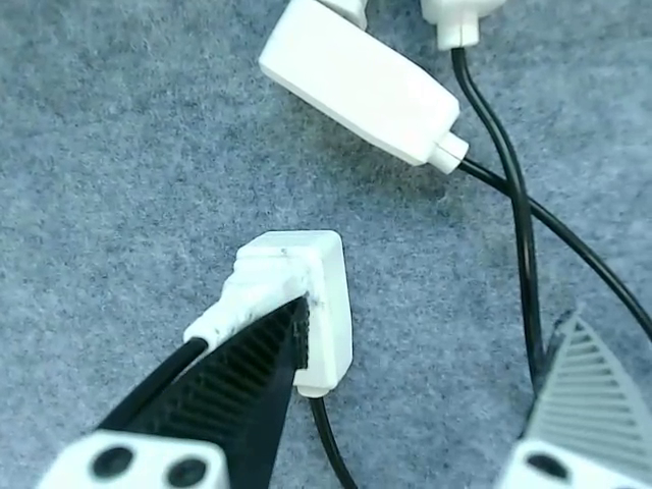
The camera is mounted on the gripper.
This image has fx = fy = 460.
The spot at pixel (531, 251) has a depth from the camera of five inches.
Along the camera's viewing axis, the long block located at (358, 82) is four inches out.
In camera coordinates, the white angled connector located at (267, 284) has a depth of five inches.
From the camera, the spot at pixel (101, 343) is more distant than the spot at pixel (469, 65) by two inches.
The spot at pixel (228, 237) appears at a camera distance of six inches.
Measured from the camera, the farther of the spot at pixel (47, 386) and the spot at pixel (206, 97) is the spot at pixel (47, 386).
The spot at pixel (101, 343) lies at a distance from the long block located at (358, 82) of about six inches.
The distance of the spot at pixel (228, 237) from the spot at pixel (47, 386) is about four inches.
